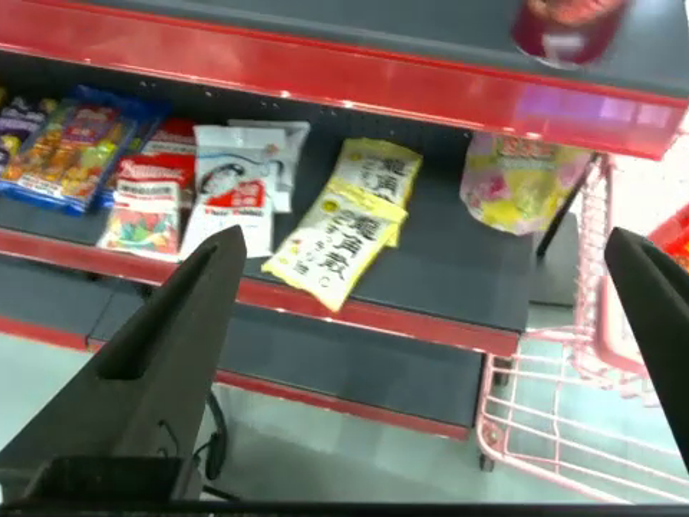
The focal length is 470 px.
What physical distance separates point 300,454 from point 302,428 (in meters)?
0.056

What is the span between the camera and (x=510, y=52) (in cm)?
29.2

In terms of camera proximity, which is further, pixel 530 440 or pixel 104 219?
pixel 530 440

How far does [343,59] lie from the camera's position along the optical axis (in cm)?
31.5

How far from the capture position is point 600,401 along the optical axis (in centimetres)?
109.3

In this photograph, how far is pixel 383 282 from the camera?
0.696 m

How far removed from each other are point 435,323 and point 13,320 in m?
1.050

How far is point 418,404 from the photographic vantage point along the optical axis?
1.012 meters

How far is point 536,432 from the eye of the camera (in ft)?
3.370

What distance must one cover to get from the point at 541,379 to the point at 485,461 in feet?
0.834

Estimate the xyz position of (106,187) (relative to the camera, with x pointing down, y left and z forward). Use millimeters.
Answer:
(-114, 381, 798)

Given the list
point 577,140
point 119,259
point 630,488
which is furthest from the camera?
point 630,488

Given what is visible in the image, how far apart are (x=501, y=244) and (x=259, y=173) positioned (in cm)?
39.3

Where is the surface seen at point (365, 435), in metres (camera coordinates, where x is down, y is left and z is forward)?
(0.414, -0.049, 1.098)

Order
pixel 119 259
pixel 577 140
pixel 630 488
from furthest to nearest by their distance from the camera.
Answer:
1. pixel 630 488
2. pixel 119 259
3. pixel 577 140

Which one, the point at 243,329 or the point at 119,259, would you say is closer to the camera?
the point at 119,259

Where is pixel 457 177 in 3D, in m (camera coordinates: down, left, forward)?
(-0.136, -0.190, 0.783)

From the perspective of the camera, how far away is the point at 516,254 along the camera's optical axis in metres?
0.708

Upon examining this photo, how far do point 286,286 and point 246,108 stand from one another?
34.4cm

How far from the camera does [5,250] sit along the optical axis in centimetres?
81.8

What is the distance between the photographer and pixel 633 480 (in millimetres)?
1003

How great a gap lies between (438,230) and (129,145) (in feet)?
1.761

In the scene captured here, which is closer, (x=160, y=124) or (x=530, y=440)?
(x=160, y=124)
